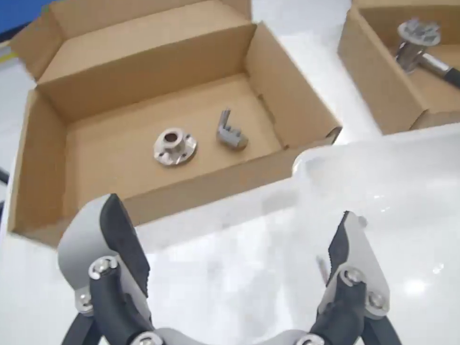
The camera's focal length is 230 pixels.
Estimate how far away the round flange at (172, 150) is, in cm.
28.3
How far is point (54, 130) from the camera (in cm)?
29.3
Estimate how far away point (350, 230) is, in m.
0.10
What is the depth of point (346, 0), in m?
1.44
